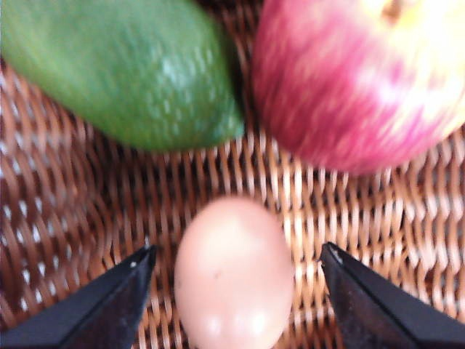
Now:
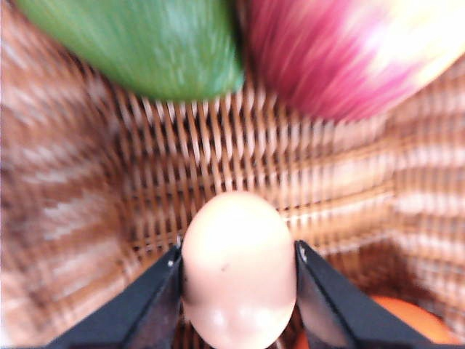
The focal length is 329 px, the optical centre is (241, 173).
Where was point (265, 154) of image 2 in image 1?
[267, 200]
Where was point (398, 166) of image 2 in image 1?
[406, 218]
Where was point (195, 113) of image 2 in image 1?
[191, 162]
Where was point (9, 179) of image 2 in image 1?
out of view
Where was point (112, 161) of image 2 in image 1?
[100, 212]
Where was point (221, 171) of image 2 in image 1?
hidden
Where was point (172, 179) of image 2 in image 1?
[165, 229]
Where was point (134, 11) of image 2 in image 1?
[129, 60]
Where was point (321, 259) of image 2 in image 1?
on the gripper
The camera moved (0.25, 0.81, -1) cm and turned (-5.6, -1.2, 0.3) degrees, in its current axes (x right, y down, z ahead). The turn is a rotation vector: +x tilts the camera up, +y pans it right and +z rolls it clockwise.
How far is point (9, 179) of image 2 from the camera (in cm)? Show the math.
Same point in image 1: out of view, so can't triangulate
Depth ~ 10.6 cm
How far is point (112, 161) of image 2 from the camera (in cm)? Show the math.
Same point in image 1: (100, 212)
Lens distortion: small
Without the rotation = (100, 212) rotated by (5.6, 1.2, -0.3) degrees = (109, 180)
Shift in y = 180 - 161 = 19 px
Pixels from centre = 180 - 173 = 7 px
Depth = (focal length * move down - pixels from centre * move ahead) / shift = (329 * 0.81 - 7 * (-1)) / 19 = (266.49 - (-7)) / 19 = 273.49 / 19 = 14.4 cm
